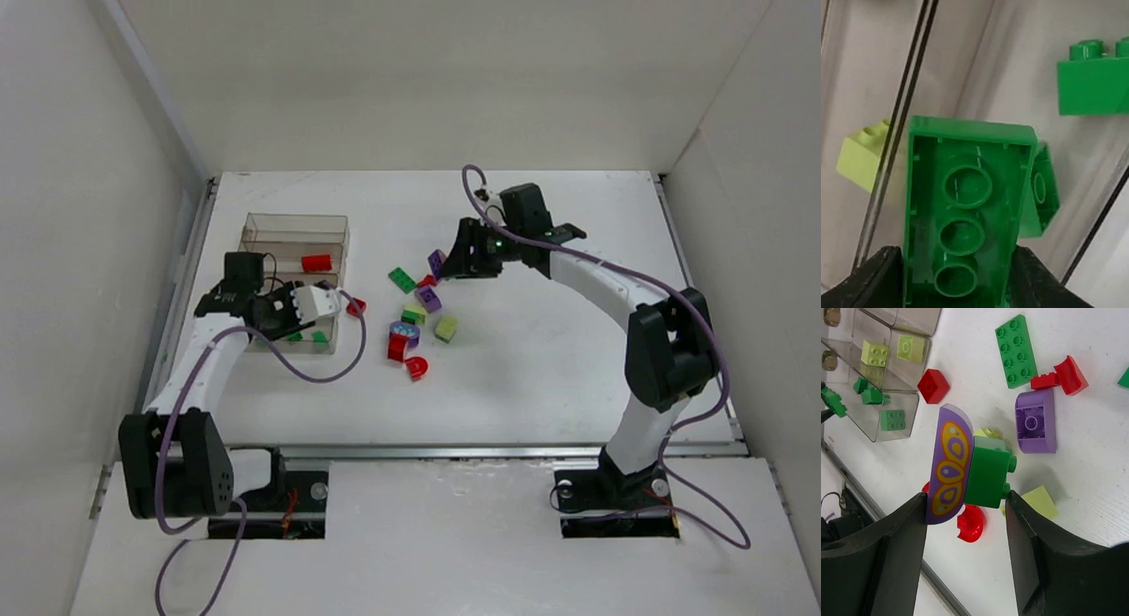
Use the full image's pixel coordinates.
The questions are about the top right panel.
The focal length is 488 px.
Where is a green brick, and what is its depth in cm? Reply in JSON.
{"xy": [964, 216], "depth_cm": 12.5}
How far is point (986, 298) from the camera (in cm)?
14.5
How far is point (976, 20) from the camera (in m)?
0.204
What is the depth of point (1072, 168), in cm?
21.3
